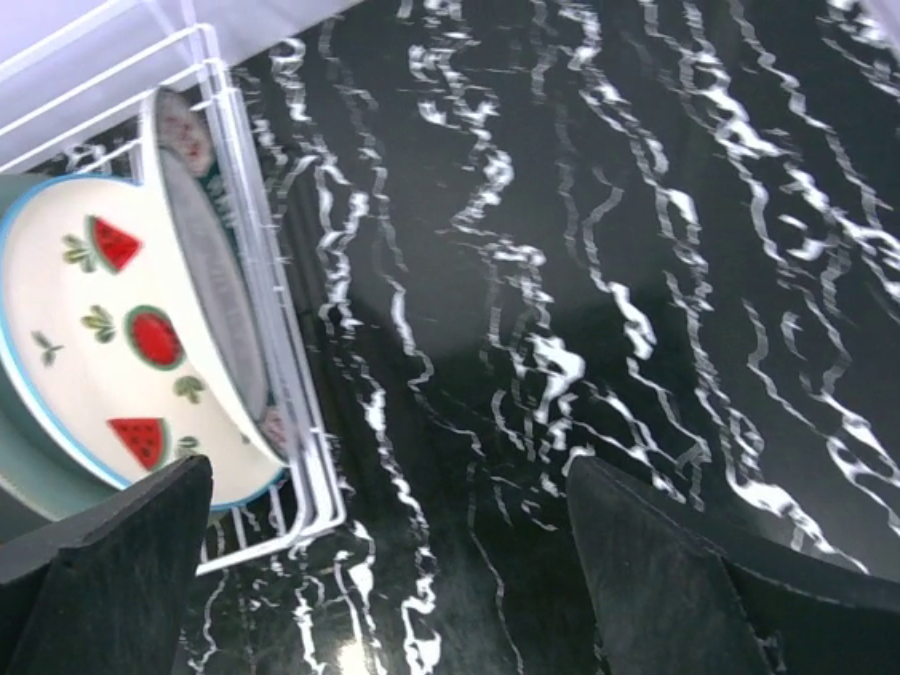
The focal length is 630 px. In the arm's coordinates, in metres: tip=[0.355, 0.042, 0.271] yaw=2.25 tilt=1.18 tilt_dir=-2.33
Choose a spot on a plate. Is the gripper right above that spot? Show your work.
Plate: pixel (95, 359)
Spot straight below the gripper: (522, 535)
Gap right in the image ≈ -0.193 m
Gap up in the image ≈ 0.084 m
Image right, in the arm's axes = (cos(yaw), sin(yaw)) = (cos(2.25), sin(2.25)) = (-0.628, 0.778)
Image up, in the arm's axes = (-sin(yaw), cos(yaw)) = (-0.778, -0.628)
Move = gap right × image right + gap up × image up = -0.193 × (-0.628, 0.778) + 0.084 × (-0.778, -0.628) = (0.056, -0.203) m
Target = tip + move = (0.355, 0.042) + (0.056, -0.203) = (0.411, -0.161) m
Length of the move = √(0.056² + (-0.203)²) = 0.211 m
Lined up (within 0.02 m)? 0.211 ≥ 0.02, so no
